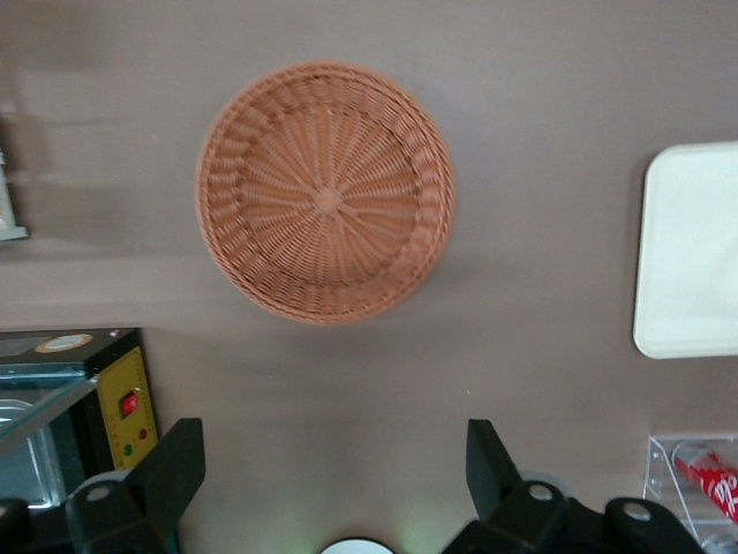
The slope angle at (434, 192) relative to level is 53 deg.
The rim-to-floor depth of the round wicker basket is 5cm.
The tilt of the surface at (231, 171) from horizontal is 54 deg.
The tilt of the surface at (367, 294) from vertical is 35 deg.
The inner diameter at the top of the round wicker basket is 27cm.
